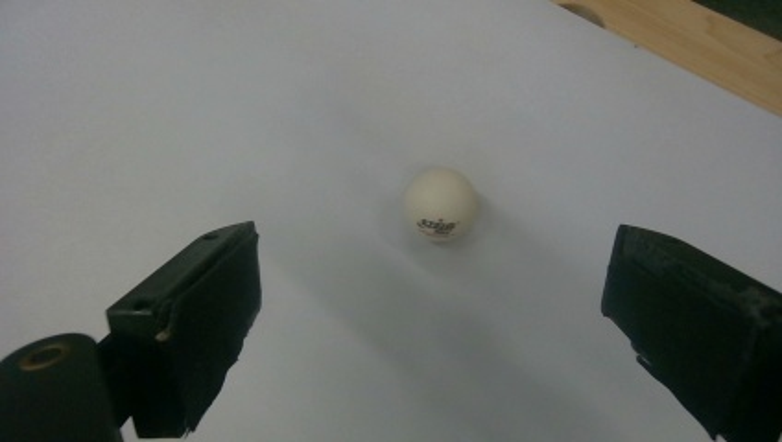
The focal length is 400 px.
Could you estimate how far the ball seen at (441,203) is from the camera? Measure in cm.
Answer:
About 20.1 centimetres.
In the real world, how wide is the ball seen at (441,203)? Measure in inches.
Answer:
1.5 inches or so.
